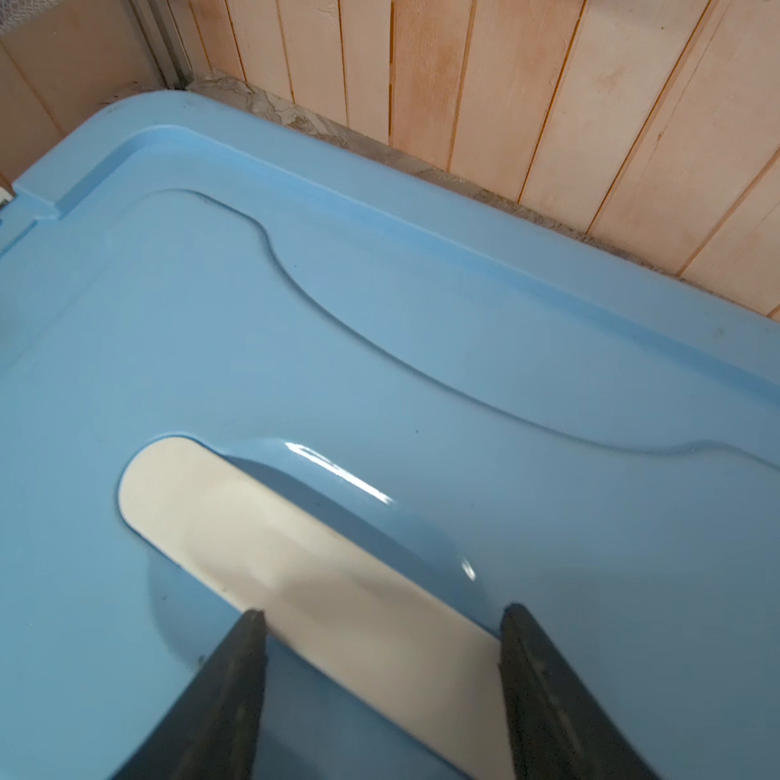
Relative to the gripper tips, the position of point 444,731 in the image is lower.
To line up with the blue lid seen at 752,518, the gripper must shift right.
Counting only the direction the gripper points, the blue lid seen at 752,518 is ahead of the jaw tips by 18 millimetres.
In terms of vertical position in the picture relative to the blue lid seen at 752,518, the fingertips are further down.
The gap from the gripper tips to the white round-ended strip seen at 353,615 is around 6 millimetres.
